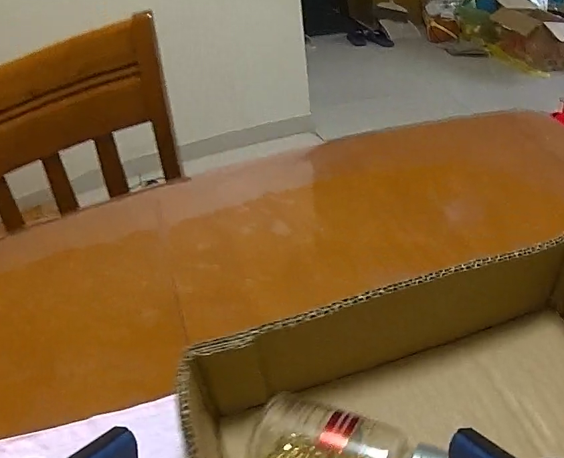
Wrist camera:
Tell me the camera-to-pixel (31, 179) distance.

Approximately 6.3 feet

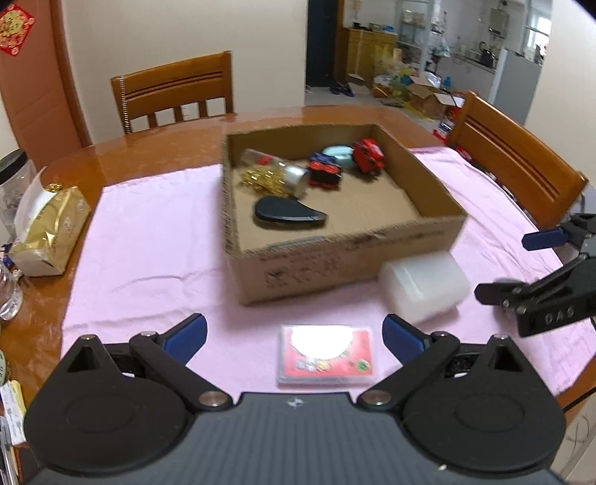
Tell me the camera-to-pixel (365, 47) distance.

Approximately 9.5 feet

